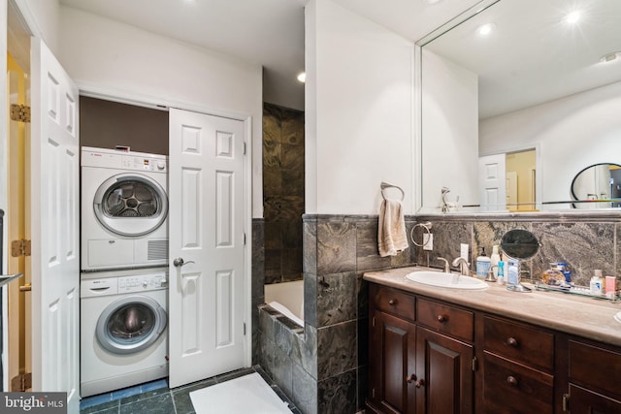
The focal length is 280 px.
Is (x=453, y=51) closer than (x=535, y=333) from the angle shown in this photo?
No

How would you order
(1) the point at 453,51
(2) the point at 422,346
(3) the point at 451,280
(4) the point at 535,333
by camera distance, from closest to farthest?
(4) the point at 535,333, (2) the point at 422,346, (3) the point at 451,280, (1) the point at 453,51

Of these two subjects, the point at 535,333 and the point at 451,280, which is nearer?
the point at 535,333

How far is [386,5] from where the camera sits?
5.75 ft

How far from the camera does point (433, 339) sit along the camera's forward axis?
138cm

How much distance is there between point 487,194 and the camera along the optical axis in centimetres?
185

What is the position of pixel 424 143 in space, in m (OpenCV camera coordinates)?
(0.89, -0.50, 2.16)

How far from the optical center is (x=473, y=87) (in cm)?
200

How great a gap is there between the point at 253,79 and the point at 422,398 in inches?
101

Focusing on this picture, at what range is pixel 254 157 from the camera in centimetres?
243

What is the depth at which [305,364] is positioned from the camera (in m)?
1.75

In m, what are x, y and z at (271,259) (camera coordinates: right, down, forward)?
(-0.46, 0.61, 3.25)

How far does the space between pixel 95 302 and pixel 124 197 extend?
779mm

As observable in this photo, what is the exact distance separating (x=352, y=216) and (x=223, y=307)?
1363 millimetres

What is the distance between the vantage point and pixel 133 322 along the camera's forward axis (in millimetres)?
2141

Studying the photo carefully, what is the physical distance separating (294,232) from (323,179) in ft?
5.89

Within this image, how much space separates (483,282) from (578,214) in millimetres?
558

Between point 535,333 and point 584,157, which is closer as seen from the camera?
point 535,333

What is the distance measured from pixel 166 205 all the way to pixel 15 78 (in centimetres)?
109

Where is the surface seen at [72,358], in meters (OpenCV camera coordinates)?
(-1.45, 0.92, 1.68)

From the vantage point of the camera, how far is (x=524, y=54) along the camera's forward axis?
1.74 m

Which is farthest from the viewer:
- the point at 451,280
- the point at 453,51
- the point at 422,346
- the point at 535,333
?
the point at 453,51

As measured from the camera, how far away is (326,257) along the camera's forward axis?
65.9 inches
